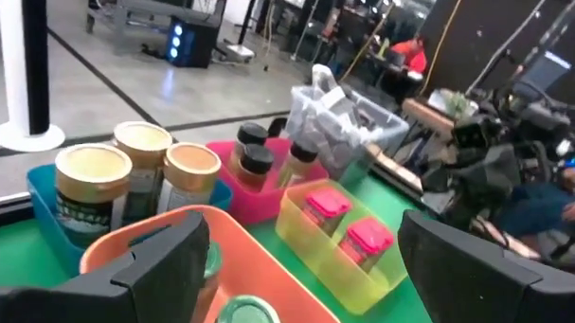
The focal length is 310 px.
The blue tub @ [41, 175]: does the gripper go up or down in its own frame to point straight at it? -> Move down.
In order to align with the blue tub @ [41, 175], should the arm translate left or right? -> From what I can see, left.
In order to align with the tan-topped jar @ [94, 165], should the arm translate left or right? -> From what I can see, left.
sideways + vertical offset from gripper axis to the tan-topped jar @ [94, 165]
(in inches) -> Go 6.7 in left and 1.2 in down.
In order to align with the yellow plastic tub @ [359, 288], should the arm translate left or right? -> From what I can see, right.
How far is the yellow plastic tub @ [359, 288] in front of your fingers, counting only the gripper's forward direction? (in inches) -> About 8.0 in.
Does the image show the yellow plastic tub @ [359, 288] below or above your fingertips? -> In the image, the yellow plastic tub @ [359, 288] is below the fingertips.
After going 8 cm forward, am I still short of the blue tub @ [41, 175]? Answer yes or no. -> Yes.
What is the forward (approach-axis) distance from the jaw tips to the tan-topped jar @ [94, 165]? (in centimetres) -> About 16.0 cm, forward only.
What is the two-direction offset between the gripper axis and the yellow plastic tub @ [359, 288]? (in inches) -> You'd move 3.6 in right and 7.9 in down.
